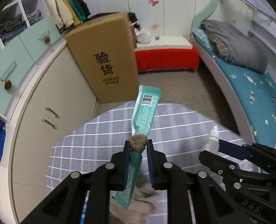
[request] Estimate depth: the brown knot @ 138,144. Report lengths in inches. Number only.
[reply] 4.5
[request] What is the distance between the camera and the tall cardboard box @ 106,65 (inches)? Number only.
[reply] 31.5
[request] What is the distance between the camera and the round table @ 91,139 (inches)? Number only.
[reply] 10.5
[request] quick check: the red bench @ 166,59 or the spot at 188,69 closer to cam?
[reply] red bench @ 166,59
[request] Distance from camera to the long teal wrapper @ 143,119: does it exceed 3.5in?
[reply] Yes
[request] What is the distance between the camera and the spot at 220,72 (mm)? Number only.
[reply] 794
